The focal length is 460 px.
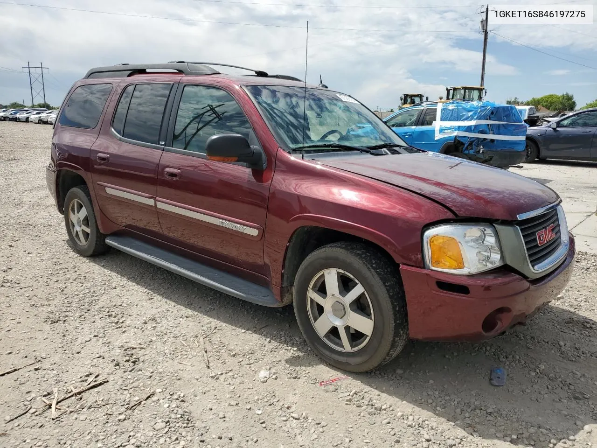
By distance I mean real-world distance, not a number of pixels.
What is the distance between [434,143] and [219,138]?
25.3 ft

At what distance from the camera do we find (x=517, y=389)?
272 cm

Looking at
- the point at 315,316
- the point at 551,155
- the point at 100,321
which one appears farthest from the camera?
the point at 551,155

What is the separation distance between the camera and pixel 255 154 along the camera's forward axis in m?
3.07

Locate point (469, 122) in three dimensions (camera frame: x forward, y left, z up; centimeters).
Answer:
(930, -345, 205)

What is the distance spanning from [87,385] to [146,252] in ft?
4.93

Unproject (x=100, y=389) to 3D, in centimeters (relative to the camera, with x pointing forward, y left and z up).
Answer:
(267, 114, -96)

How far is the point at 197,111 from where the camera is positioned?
143 inches

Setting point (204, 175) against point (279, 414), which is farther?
point (204, 175)

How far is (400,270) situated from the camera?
2.50 m

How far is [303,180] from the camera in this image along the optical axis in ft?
9.49

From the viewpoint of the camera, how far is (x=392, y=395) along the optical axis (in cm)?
268

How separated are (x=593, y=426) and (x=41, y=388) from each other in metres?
3.04

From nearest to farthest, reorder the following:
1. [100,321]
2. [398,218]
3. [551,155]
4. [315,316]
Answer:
1. [398,218]
2. [315,316]
3. [100,321]
4. [551,155]

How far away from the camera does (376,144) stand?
12.1ft

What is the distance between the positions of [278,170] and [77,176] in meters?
2.90

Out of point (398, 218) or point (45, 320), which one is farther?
point (45, 320)

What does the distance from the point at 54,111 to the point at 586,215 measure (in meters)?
51.2

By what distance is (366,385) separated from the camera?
2771mm

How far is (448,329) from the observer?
8.14 ft

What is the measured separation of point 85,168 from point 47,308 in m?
1.46

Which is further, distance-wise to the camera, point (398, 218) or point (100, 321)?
point (100, 321)

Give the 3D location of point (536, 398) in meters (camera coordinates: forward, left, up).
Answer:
(2.63, -1.36, -1.00)
